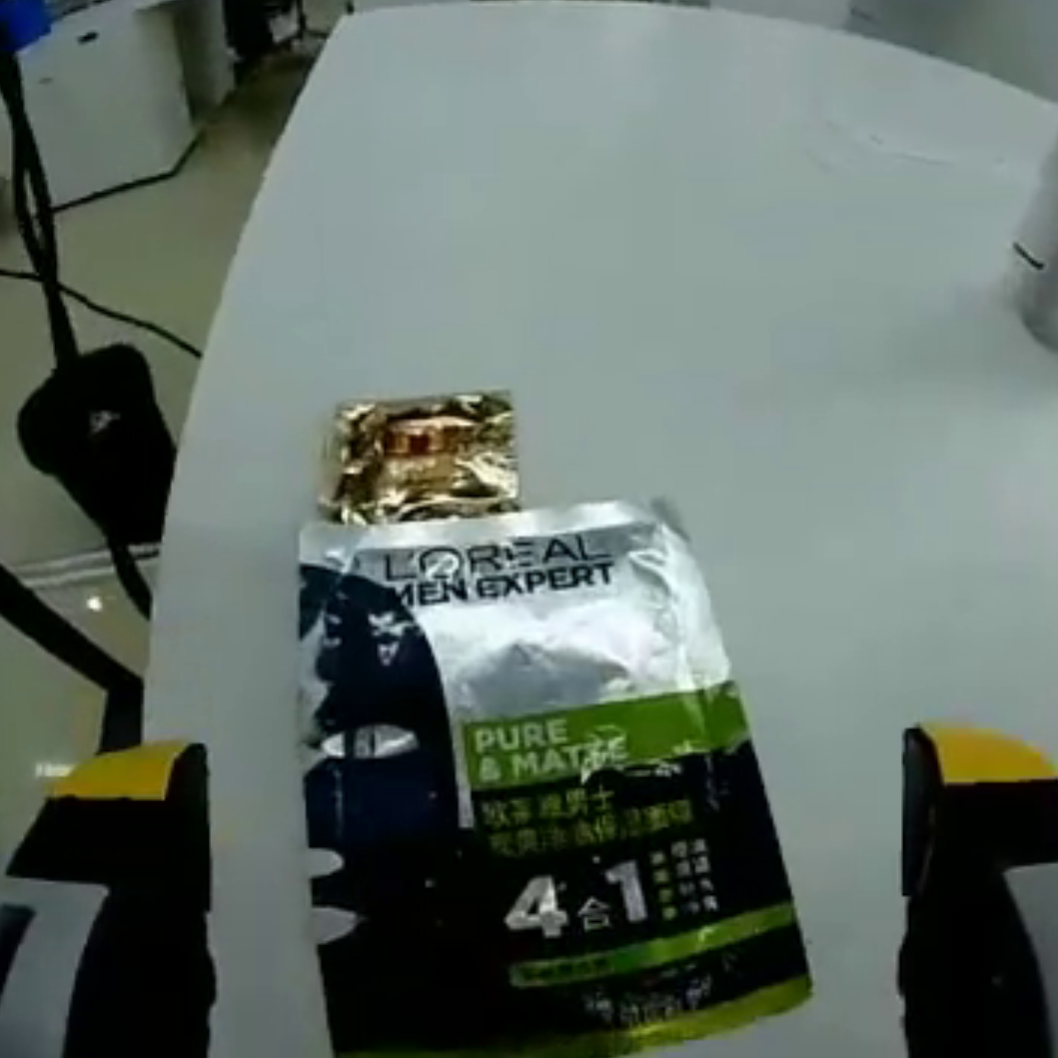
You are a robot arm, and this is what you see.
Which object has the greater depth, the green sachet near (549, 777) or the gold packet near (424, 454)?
The gold packet
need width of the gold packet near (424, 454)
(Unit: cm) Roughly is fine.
Roughly 6 cm
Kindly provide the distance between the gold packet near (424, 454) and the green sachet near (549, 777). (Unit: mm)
Roughly 110 mm
